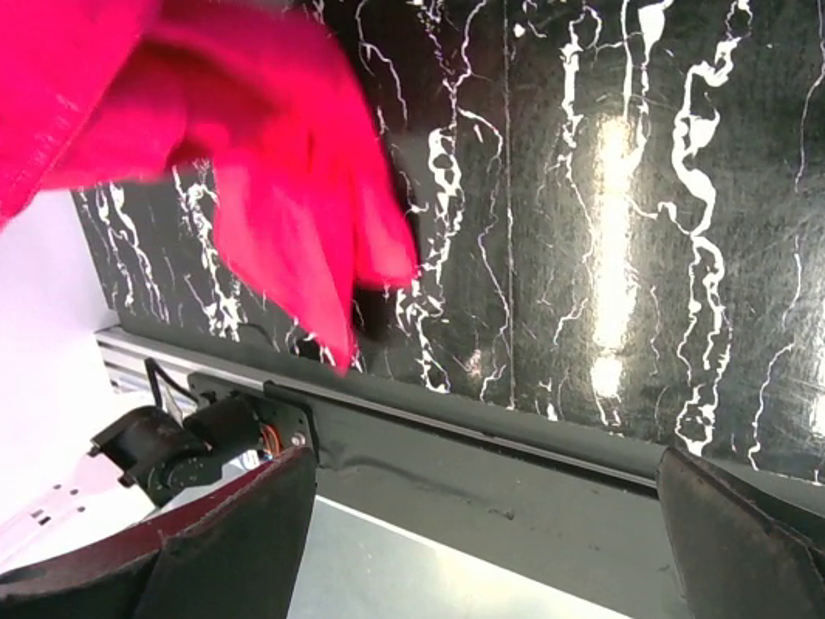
Suppose you drive the end effector forward by 8 cm. Would you still come up short of the cloth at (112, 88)? yes
Give the horizontal offset in the image from the fingertips to the cloth. No need to be exact. 17 cm left
